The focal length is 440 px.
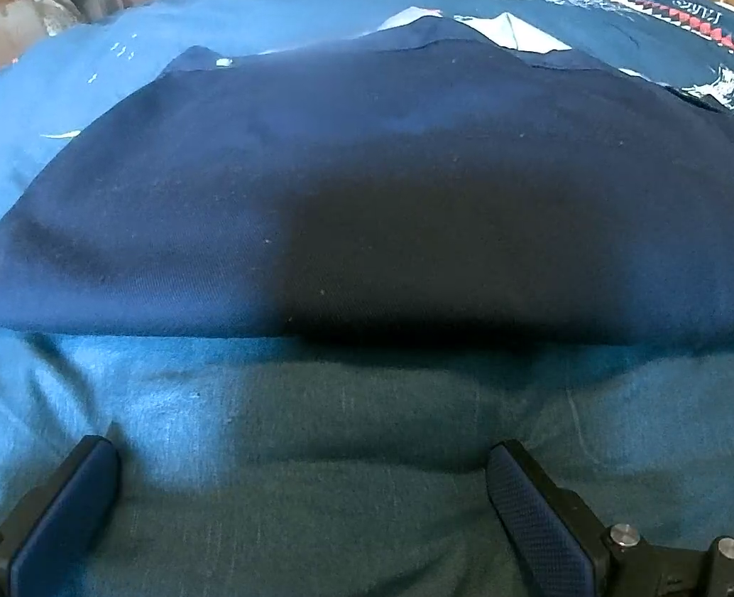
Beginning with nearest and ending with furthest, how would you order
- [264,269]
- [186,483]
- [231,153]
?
1. [186,483]
2. [264,269]
3. [231,153]

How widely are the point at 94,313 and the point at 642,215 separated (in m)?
0.174

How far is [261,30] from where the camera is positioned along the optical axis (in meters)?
0.355

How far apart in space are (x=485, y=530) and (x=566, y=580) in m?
0.025

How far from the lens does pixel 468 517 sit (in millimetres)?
89

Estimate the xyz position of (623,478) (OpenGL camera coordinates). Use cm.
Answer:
(6.6, -4.3, -8.9)

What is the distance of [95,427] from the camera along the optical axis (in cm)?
9.5

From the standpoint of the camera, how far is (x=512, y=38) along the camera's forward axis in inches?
11.93

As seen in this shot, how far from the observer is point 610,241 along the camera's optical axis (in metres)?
0.118

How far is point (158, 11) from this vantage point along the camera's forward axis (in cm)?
49.7

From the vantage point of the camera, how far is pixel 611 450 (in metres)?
0.095

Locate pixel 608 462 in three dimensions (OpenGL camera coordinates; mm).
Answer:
(63, -39, -93)

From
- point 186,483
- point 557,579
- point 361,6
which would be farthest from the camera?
point 361,6

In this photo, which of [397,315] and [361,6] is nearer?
[397,315]

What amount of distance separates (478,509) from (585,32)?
0.520m

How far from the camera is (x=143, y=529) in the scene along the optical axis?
82 millimetres

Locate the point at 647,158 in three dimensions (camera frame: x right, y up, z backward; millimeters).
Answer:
(121, 60, -152)

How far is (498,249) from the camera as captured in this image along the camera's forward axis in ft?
0.386

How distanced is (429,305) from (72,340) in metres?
0.105

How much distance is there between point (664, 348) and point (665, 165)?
87 mm

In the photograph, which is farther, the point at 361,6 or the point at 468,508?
the point at 361,6
